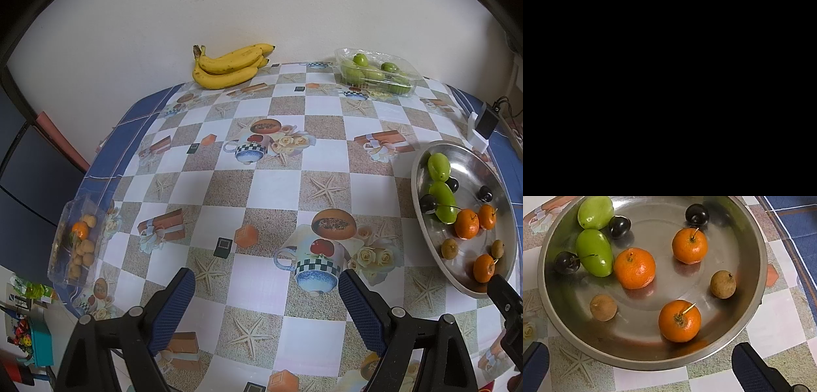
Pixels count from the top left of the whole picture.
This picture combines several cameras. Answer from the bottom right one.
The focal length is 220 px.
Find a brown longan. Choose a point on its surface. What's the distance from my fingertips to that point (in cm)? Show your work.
Where the fingertips would meet: at (640, 342), depth ≈ 12.9 cm
Brown longan: at (603, 308), depth ≈ 20.0 cm
Forward = object depth − fingertip depth = 20.0 − 12.9 = 7.1 cm
Right of the fingertips ≈ -3.3 cm
Down from the fingertips ≈ -1.2 cm
Straight-line distance = √(forward² + right² + down²) = √(7.1² + (-3.3)² + (-1.2)²) = 7.9 cm
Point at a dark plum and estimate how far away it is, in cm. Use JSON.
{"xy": [567, 263], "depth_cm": 21.4}
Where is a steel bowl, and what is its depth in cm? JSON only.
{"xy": [729, 336], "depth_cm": 15.9}
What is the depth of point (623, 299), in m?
0.220
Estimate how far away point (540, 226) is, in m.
0.283
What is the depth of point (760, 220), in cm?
24.1
